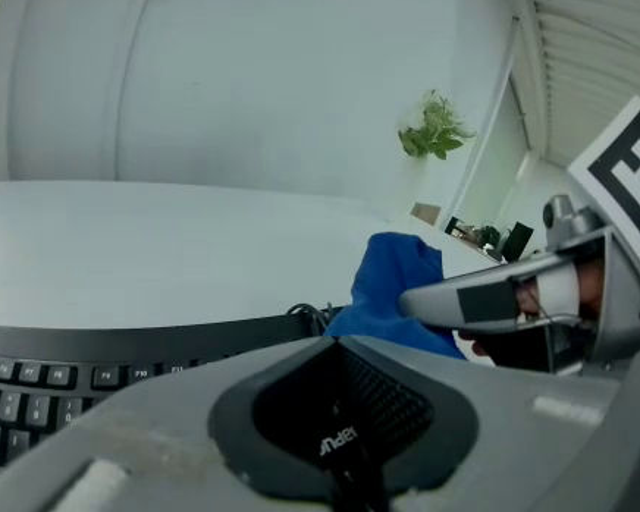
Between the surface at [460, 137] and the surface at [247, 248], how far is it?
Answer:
45.0 cm
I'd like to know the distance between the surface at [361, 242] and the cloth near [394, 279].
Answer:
23.4 cm
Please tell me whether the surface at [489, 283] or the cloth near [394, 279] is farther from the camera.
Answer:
the cloth near [394, 279]
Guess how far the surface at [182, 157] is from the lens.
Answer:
46.6 cm
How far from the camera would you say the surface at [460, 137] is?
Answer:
36.0 cm
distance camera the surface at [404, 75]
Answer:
64.6 cm
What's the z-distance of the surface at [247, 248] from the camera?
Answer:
27.2 cm
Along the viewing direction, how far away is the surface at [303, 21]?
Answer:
39.1 cm
